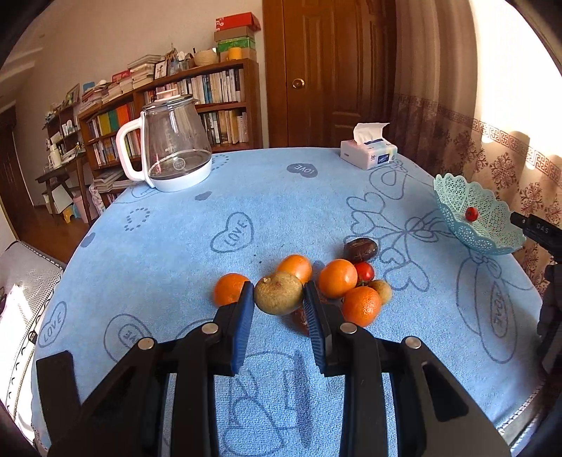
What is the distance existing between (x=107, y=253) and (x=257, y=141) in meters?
1.168

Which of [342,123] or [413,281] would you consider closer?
[413,281]

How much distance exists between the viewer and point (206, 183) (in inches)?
16.14

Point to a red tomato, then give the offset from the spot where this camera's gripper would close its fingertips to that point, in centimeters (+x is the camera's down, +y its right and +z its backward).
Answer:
(364, 271), offset (0.7, 8.9, -8.1)

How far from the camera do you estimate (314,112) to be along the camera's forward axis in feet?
4.017

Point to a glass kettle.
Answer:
(172, 141)

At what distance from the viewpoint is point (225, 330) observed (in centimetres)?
7.7

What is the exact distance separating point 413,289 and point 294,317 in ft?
0.474

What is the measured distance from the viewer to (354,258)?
0.228 m

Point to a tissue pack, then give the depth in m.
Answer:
[369, 153], 0.427 m

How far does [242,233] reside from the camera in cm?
29.3

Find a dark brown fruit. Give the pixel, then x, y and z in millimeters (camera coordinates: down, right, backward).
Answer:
[360,250], at (20, 90, -226)

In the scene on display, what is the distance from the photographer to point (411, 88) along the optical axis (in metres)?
0.738

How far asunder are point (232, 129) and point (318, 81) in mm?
621

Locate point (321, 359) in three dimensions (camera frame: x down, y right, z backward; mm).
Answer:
(46, 16, -68)

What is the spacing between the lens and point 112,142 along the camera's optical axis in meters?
1.290

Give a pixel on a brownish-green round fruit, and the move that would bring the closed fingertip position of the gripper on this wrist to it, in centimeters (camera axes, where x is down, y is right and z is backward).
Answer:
(278, 293), offset (-0.3, 0.0, 2.2)

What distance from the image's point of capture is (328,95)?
3.750 ft

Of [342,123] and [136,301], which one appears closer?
[136,301]

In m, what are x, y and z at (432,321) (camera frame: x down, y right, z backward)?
(0.095, 0.163, -0.172)

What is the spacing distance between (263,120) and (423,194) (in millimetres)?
1213

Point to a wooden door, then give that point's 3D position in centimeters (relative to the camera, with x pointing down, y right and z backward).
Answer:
[327, 70], at (-99.2, 29.7, -103.9)

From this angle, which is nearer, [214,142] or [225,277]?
[225,277]
